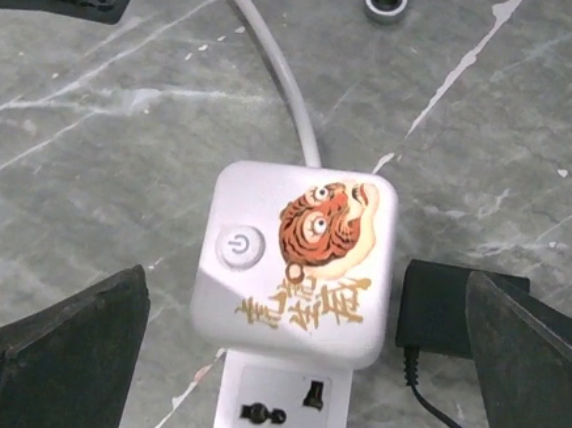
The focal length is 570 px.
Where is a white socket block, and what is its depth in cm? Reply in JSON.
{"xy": [293, 278], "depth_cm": 16.2}
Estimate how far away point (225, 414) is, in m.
0.210
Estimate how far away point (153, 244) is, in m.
0.259
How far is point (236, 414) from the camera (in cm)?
21.0
